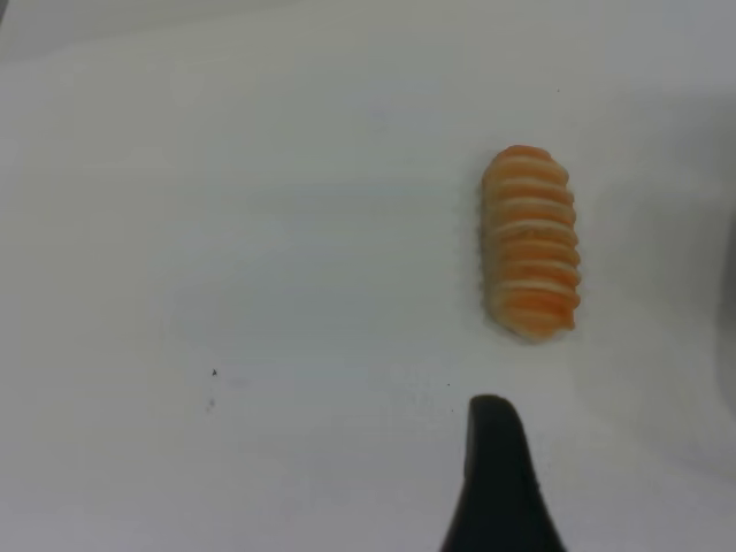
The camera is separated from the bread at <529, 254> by 18.3 inches.
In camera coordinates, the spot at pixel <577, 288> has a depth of 19.8 inches.
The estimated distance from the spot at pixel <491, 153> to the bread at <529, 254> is 4.8 inches.
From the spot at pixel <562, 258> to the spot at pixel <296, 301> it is 7.2 inches.
